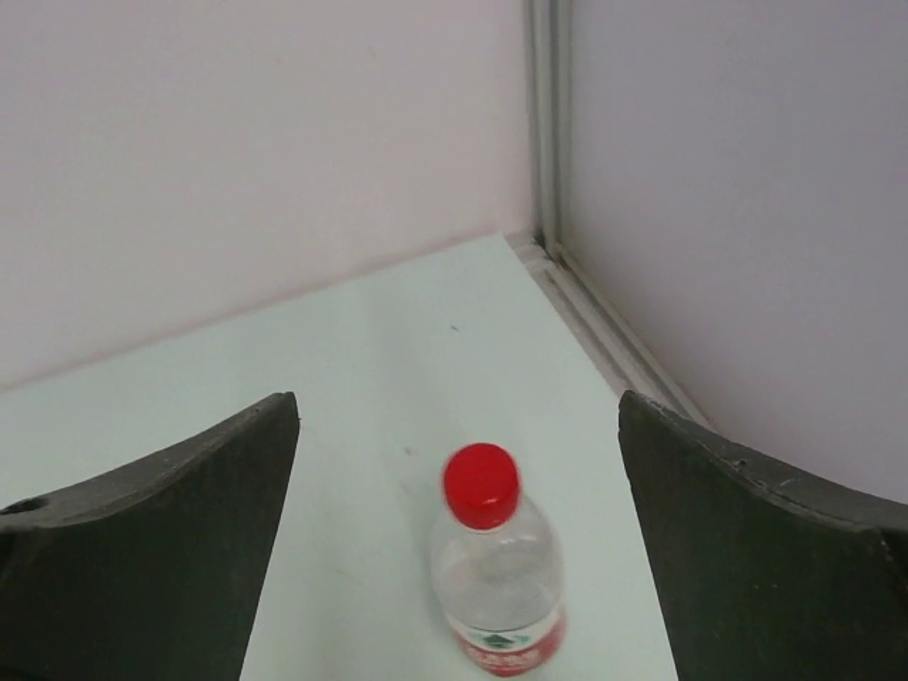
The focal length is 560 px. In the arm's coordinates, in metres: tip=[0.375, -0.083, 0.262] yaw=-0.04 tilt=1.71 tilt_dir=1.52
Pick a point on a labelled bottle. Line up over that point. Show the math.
Labelled bottle: at (497, 552)
Where the gripper would land: (505, 608)
Gap right in the image ≈ 0.001 m
Gap up in the image ≈ 0.009 m
Image right, in the arm's axes = (cos(yaw), sin(yaw)) = (cos(-0.04), sin(-0.04)) = (0.999, -0.040)
Image up, in the arm's axes = (-sin(yaw), cos(yaw)) = (0.040, 0.999)
Move = gap right × image right + gap up × image up = 0.001 × (0.999, -0.040) + 0.009 × (0.040, 0.999) = (0.001, 0.009) m
Target = tip + move = (0.375, -0.083) + (0.001, 0.009) = (0.376, -0.074) m
Length of the move = √(0.001² + 0.009²) = 0.009 m
Lined up already (within 0.02 m)? 0.009 < 0.02, so yes
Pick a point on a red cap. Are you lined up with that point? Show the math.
Red cap: at (480, 478)
Where the gripper would land: (505, 608)
Gap right in the image ≈ -0.002 m
Gap up in the image ≈ 0.023 m
Image right, in the arm's axes = (cos(yaw), sin(yaw)) = (cos(-0.04), sin(-0.04)) = (0.999, -0.040)
Image up, in the arm's axes = (-sin(yaw), cos(yaw)) = (0.040, 0.999)
Move = gap right × image right + gap up × image up = -0.002 × (0.999, -0.040) + 0.023 × (0.040, 0.999) = (-0.001, 0.023) m
Target = tip + move = (0.375, -0.083) + (-0.001, 0.023) = (0.374, -0.060) m
Length of the move = √((-0.001)² + 0.023²) = 0.023 m
Lined up (within 0.02 m)? 0.023 ≥ 0.02, so no
